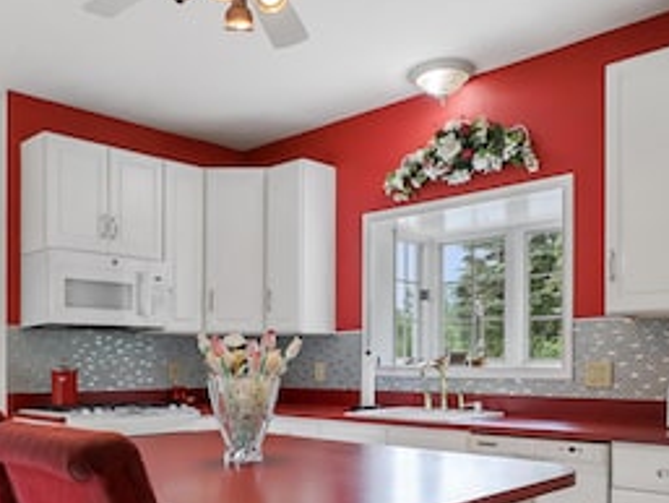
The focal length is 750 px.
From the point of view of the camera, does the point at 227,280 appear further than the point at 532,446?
Yes

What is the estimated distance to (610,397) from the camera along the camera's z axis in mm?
3414

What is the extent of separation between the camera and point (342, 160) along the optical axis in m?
4.80

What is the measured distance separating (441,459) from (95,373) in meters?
2.97

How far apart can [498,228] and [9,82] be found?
2765 millimetres

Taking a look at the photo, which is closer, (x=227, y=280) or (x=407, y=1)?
(x=407, y=1)

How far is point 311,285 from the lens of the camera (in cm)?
455

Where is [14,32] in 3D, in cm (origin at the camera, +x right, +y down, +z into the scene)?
(-146, -97, 355)

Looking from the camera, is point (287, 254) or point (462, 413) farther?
point (287, 254)

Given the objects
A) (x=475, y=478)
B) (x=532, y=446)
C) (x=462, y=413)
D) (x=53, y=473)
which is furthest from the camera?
(x=462, y=413)

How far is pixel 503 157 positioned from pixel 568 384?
117cm

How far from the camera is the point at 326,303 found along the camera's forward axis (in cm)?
463

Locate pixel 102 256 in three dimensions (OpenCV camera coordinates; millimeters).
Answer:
(-1294, 48, 4162)

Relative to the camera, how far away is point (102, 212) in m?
4.21

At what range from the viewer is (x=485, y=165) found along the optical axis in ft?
12.9

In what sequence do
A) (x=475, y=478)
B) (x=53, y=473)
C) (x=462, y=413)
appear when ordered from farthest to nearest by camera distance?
(x=462, y=413), (x=475, y=478), (x=53, y=473)

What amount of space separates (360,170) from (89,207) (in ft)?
5.27

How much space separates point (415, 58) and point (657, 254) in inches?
61.8

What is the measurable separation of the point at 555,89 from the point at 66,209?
256 centimetres

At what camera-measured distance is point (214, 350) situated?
2.00 metres

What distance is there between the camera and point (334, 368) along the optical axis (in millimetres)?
4670

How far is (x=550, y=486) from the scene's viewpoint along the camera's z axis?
1.69 meters

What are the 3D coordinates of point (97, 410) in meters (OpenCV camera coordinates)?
(-1.35, 0.91, 4.11)
